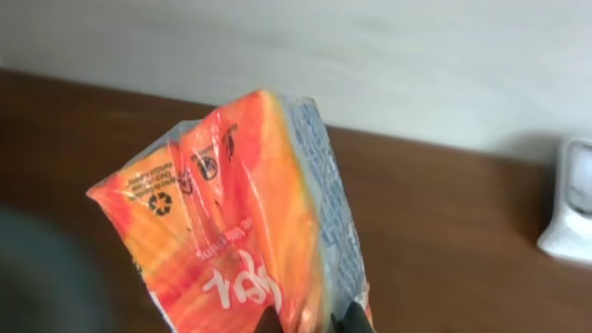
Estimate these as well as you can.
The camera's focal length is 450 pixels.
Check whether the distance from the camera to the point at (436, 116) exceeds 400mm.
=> Yes
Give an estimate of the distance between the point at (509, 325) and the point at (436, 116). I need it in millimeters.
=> 260mm
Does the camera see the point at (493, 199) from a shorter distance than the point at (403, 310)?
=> No
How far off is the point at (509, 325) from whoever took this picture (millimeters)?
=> 490mm
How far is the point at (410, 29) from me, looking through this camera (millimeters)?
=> 476mm
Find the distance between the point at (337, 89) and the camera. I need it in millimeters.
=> 569mm
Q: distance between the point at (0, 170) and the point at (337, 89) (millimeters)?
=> 434mm
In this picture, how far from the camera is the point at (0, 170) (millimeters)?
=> 576mm
